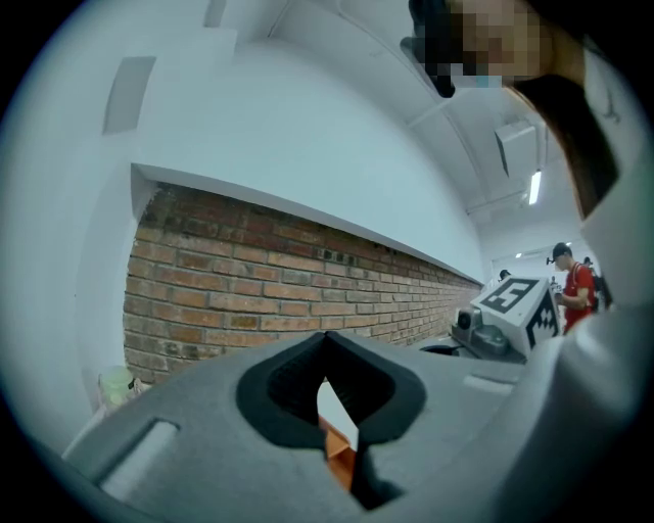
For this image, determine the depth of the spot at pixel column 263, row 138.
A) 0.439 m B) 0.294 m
A)
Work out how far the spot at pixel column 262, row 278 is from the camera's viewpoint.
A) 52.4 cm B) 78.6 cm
A)
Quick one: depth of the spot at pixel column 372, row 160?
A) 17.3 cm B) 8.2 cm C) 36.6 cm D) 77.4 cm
D)
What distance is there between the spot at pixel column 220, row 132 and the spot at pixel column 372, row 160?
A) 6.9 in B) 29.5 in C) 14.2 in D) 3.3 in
B)
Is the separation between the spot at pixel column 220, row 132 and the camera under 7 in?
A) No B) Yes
A)
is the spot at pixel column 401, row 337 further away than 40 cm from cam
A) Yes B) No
A)
